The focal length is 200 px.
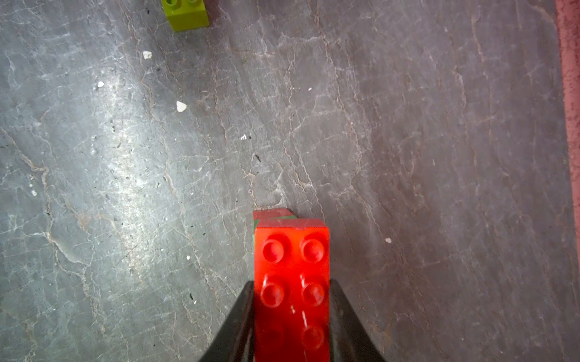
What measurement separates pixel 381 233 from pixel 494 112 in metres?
0.203

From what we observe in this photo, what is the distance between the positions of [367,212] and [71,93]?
0.284 m

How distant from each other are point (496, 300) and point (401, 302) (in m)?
0.134

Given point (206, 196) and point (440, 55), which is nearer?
point (206, 196)

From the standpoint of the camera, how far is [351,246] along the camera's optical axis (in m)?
0.213

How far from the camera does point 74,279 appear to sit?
0.546ft

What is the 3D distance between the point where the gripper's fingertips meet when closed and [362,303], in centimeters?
16.2

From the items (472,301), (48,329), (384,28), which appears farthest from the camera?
(472,301)

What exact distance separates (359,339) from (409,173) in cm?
20.4

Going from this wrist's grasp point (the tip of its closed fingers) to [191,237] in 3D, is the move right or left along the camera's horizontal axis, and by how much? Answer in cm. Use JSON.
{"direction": "left", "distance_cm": 8.7}

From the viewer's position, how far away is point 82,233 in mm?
167

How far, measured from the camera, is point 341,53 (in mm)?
210

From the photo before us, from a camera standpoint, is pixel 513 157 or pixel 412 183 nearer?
pixel 412 183

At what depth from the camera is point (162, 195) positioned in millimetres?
179

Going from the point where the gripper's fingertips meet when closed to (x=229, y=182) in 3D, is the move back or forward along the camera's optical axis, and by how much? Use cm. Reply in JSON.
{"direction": "forward", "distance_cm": 9.4}

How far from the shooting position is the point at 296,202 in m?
0.202

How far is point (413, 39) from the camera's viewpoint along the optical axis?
227 millimetres

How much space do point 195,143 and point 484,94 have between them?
1.090 ft

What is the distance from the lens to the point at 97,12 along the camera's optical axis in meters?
0.169

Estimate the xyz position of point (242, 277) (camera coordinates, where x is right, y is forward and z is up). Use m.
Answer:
(-0.042, 0.192, -0.089)

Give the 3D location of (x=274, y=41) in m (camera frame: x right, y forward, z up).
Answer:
(-0.012, 0.197, 0.122)

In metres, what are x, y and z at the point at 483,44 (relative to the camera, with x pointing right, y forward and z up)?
(0.237, 0.245, 0.148)

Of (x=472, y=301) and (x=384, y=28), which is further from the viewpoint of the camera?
(x=472, y=301)

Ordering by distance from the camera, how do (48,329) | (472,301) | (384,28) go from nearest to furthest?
1. (48,329)
2. (384,28)
3. (472,301)

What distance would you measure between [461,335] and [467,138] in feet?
0.710

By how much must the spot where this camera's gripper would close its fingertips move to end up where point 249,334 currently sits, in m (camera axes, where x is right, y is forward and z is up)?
(-0.015, -0.016, -0.007)

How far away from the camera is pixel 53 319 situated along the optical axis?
6.45 inches
